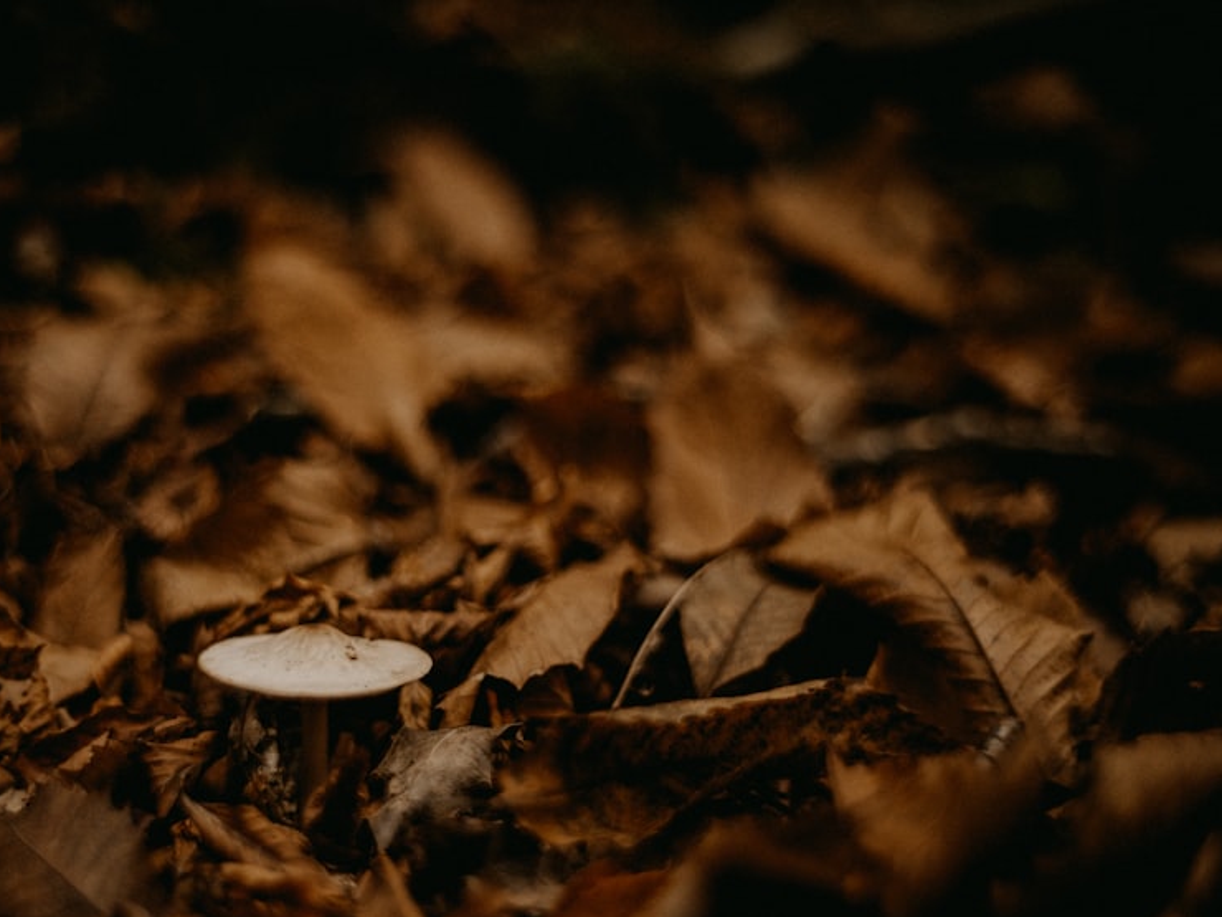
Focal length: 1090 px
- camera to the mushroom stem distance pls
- 22 cm.
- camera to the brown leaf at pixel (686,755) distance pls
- 20 cm.
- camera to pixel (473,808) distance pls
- 20 cm.
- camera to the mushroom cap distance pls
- 21 cm.
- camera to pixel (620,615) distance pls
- 25 cm.
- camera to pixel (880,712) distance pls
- 21 cm.
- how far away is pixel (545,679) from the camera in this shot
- 23 cm.
